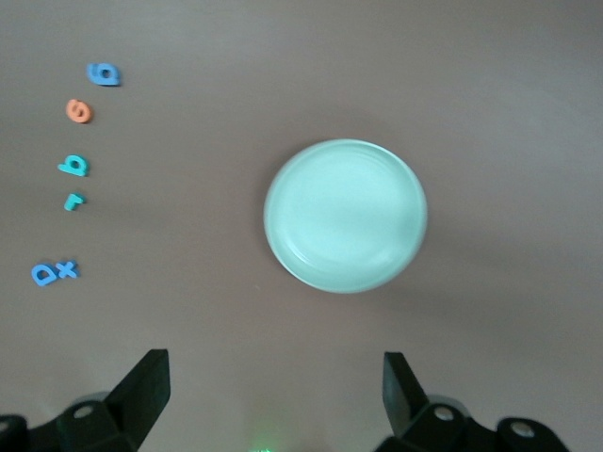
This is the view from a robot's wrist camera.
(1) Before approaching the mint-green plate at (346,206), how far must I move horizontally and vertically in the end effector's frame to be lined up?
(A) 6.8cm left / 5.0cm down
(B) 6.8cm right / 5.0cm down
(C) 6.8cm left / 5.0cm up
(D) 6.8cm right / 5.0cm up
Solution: D
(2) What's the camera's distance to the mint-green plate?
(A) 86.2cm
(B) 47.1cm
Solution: B
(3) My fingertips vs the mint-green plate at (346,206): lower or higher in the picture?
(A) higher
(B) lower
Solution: B
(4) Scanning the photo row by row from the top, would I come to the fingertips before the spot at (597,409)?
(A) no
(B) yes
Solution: B
